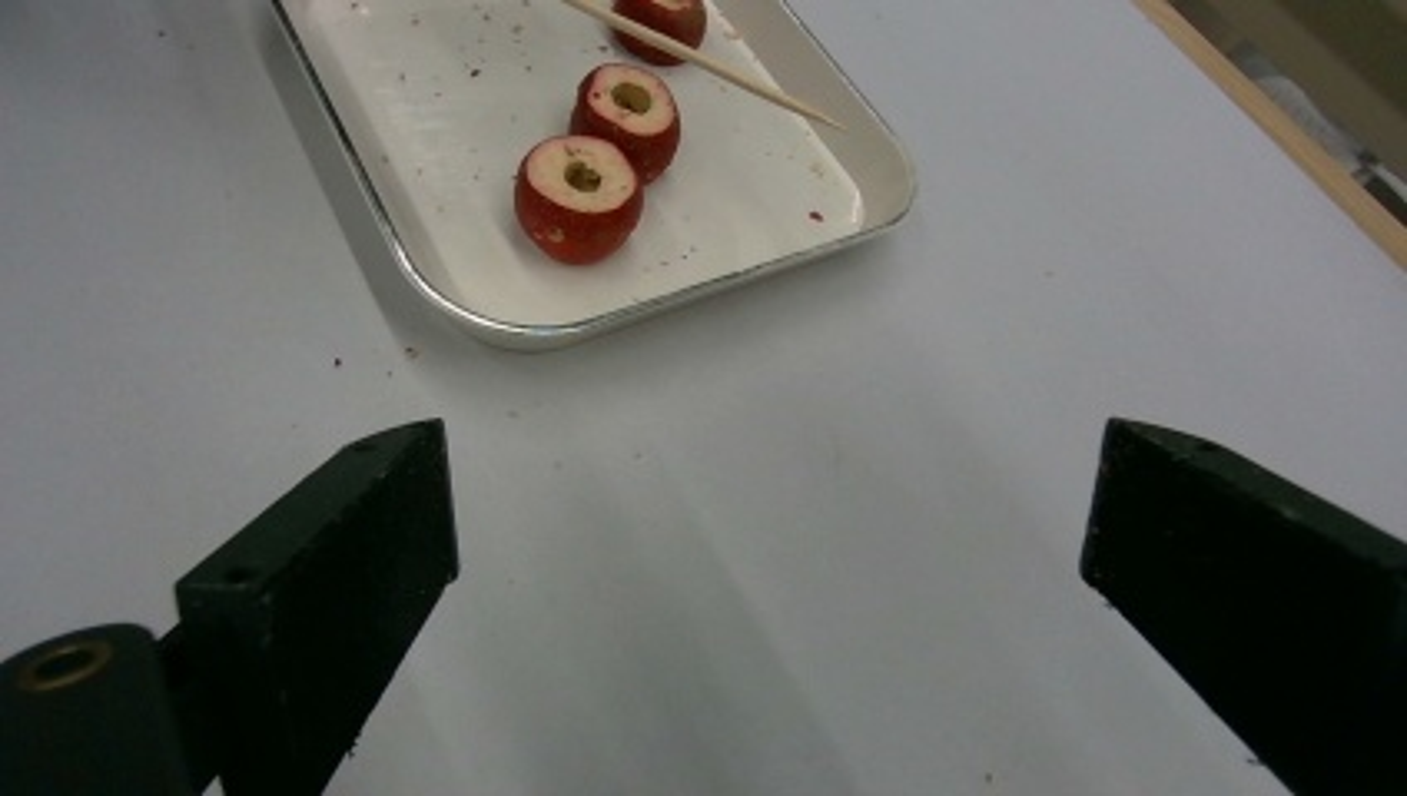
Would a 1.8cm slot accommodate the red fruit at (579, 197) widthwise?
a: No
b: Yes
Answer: a: No
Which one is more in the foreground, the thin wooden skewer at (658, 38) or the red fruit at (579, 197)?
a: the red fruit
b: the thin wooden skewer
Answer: a: the red fruit
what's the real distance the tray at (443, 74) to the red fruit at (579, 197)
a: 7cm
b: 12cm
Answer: a: 7cm
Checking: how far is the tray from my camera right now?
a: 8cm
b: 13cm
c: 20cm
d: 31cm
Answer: c: 20cm
